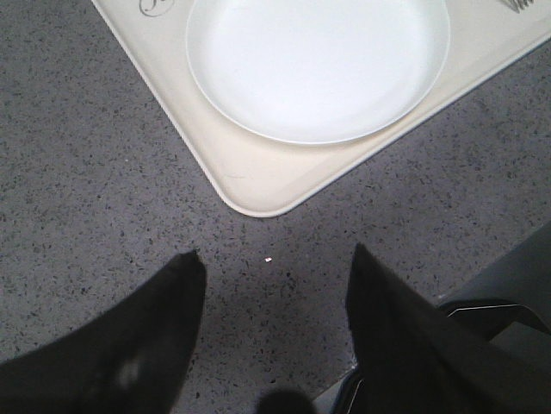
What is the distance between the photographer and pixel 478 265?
0.25 metres

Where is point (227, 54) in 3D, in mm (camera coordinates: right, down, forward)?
(-36, -100, 319)

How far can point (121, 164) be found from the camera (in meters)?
0.29

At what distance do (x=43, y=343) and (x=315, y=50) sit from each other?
263 millimetres

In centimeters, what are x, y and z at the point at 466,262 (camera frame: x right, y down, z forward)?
(11.2, 4.4, 25.0)

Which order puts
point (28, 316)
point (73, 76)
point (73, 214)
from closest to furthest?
point (28, 316) → point (73, 214) → point (73, 76)

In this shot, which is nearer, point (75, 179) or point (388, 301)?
point (388, 301)

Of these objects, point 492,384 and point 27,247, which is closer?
point 492,384

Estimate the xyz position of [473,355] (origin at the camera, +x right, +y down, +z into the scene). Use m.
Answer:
(0.034, 0.029, 0.073)

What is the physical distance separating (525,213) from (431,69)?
0.361ft

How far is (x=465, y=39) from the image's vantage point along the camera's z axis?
1.007ft

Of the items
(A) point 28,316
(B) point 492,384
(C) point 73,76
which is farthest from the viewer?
(C) point 73,76

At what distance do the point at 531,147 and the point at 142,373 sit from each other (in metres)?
0.28

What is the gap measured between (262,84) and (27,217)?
0.604ft

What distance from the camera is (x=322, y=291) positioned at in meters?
0.25

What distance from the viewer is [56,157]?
11.81 inches

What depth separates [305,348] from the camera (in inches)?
9.46

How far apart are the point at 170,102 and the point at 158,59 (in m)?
0.04

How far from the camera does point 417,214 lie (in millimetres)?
263

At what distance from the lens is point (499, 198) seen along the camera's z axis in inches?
10.33

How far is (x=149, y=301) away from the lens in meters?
0.09

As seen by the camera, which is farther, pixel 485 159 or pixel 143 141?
pixel 143 141

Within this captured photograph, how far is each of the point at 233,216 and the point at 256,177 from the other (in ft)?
0.10
